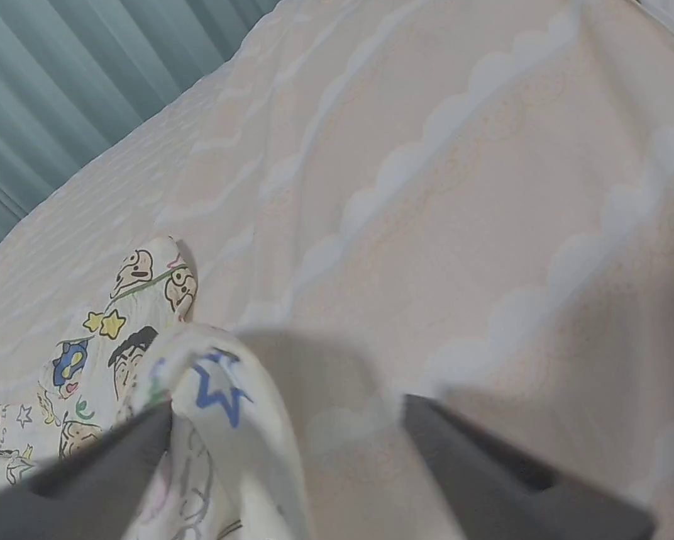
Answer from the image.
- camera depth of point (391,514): 10 centimetres
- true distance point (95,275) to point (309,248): 32 centimetres
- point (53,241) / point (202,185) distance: 50 centimetres
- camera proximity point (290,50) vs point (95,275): point (290,50)
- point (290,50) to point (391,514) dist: 31 centimetres
